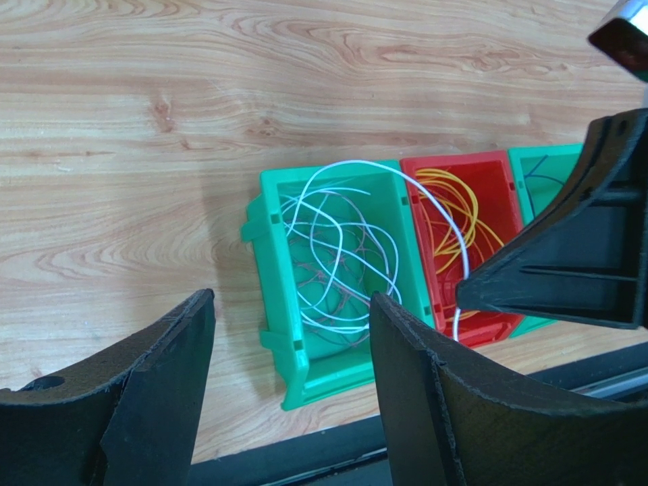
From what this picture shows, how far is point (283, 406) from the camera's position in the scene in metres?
0.339

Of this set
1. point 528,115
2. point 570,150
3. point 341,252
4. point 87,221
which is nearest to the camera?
point 87,221

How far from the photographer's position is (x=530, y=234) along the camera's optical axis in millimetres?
230

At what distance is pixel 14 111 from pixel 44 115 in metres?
0.020

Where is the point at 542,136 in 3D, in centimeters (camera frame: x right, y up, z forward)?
(26.8, 13.2, 55.8)

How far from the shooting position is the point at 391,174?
13.95 inches

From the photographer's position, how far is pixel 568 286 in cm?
22.8

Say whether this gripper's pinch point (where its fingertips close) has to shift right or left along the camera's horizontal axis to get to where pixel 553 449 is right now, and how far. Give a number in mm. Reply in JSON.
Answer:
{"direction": "right", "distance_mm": 37}

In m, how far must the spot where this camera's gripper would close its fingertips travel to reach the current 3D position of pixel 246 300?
0.229

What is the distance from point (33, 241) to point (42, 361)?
0.285ft

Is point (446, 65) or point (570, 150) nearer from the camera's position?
point (570, 150)

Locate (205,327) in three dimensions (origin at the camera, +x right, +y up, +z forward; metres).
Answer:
(-0.036, -0.025, 0.129)

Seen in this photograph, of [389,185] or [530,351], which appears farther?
[530,351]

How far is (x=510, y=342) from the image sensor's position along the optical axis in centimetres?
49.1

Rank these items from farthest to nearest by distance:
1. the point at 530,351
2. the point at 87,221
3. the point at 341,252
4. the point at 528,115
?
the point at 528,115
the point at 530,351
the point at 341,252
the point at 87,221

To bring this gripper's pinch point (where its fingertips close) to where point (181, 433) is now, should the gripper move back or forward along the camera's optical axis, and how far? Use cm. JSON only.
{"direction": "back", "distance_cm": 4.7}

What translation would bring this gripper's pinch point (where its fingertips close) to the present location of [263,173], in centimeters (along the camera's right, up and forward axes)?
(-3.2, 6.9, 15.8)

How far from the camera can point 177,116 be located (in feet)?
1.197

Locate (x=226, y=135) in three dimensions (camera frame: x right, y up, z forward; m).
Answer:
(-0.086, 0.095, 0.381)

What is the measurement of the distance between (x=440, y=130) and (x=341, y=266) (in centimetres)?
19.9

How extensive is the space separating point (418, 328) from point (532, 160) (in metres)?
0.378

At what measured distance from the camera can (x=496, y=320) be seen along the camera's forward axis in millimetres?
427

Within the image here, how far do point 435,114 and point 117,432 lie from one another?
481mm

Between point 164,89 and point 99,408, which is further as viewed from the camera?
point 164,89

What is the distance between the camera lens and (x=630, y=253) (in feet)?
0.697

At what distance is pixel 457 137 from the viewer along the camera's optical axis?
49.8 centimetres

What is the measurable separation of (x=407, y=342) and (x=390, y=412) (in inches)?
1.07
